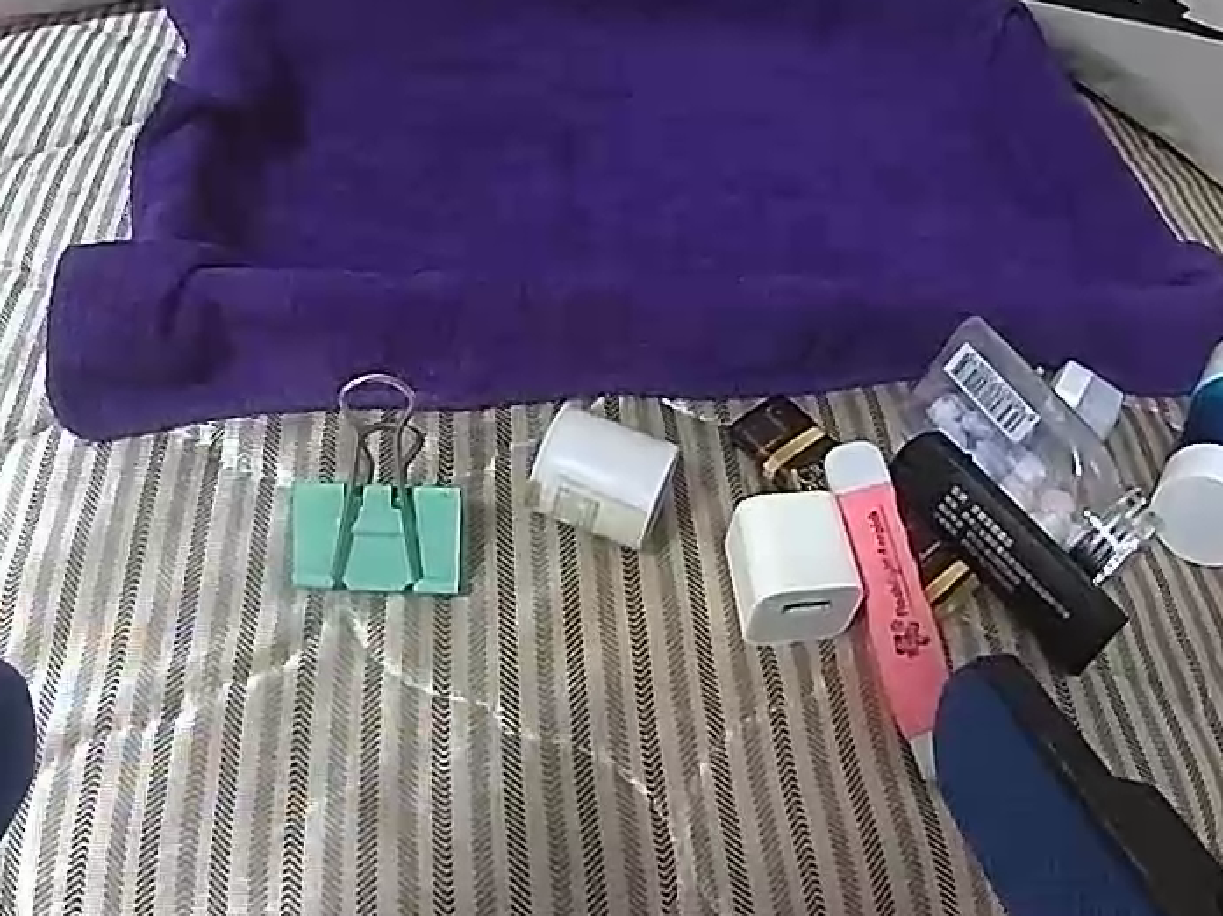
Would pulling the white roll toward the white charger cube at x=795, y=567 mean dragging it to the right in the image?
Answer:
Yes
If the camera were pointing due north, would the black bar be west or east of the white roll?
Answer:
East
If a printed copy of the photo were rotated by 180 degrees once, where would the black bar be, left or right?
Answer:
Left
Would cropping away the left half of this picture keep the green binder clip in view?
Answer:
No
